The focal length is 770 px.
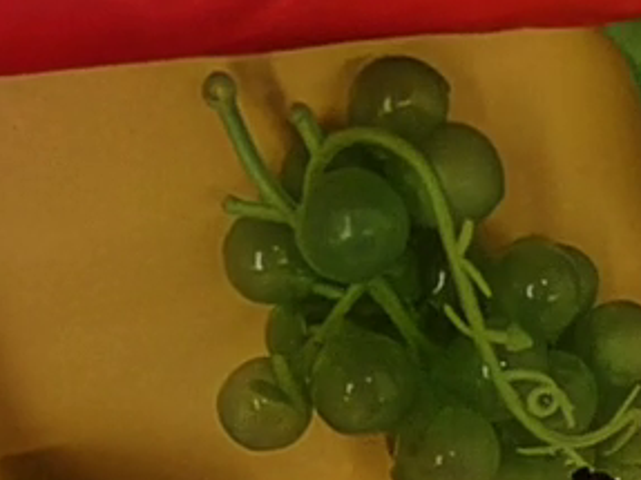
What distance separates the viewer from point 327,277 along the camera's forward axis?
0.455 ft

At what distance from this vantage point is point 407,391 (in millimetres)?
131

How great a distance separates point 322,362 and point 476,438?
3.0 cm

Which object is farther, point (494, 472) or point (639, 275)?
point (639, 275)

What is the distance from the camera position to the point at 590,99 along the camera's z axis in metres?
0.16

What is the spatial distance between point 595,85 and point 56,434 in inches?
5.49

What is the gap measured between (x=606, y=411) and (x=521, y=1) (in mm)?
80

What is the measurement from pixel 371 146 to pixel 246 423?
0.06 meters

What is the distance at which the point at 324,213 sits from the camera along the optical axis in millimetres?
123

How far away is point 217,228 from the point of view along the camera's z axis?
15.1 centimetres

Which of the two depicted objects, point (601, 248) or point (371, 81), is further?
point (601, 248)

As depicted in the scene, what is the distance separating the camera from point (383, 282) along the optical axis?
0.430 feet

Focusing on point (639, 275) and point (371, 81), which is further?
point (639, 275)

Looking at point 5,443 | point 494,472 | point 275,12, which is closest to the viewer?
point 275,12

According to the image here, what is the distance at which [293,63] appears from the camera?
142 millimetres

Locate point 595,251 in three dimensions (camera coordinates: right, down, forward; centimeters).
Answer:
(6.3, 0.4, 16.9)

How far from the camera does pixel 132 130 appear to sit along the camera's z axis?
141 mm

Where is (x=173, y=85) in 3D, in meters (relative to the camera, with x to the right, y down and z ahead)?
(-0.028, -0.028, 0.140)

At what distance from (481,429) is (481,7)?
0.228 ft

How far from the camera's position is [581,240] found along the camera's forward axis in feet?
0.55

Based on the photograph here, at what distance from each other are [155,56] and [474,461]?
0.08m

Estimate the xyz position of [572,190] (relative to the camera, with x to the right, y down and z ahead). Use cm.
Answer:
(5.5, -1.0, 16.2)

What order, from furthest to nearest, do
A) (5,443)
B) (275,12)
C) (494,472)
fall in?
(5,443) > (494,472) > (275,12)
